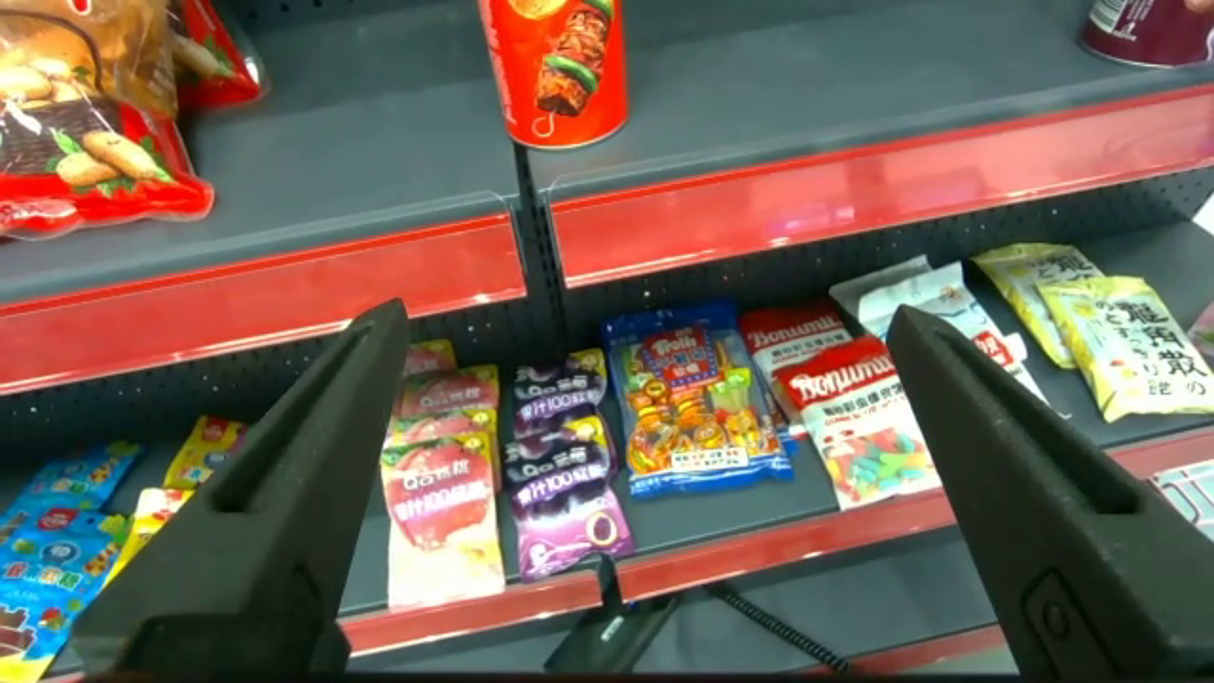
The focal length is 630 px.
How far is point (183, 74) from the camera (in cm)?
38.6
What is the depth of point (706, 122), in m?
0.313
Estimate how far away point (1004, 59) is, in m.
0.331
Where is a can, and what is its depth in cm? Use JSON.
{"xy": [554, 38], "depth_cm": 27.4}
